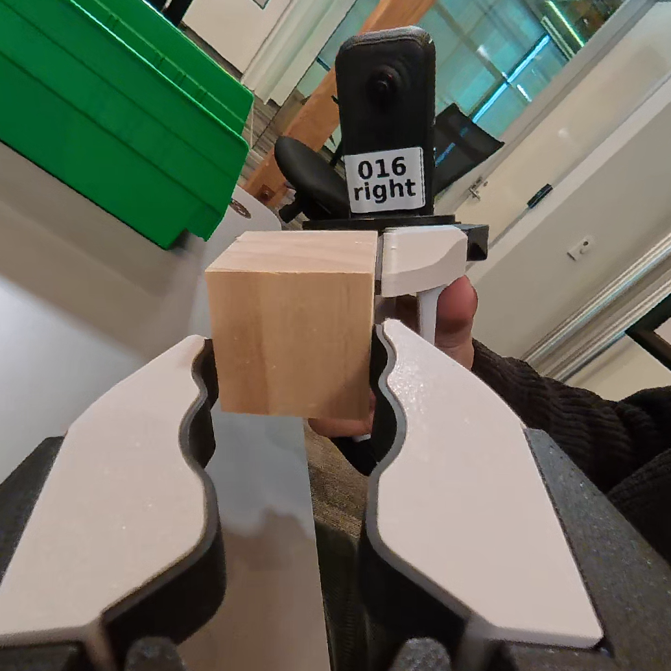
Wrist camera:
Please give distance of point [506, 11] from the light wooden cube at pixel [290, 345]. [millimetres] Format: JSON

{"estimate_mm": 6269}

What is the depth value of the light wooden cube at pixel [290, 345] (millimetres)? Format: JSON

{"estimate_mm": 124}

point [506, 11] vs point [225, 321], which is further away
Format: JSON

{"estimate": "point [506, 11]"}

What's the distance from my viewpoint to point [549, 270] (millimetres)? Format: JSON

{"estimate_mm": 3157}

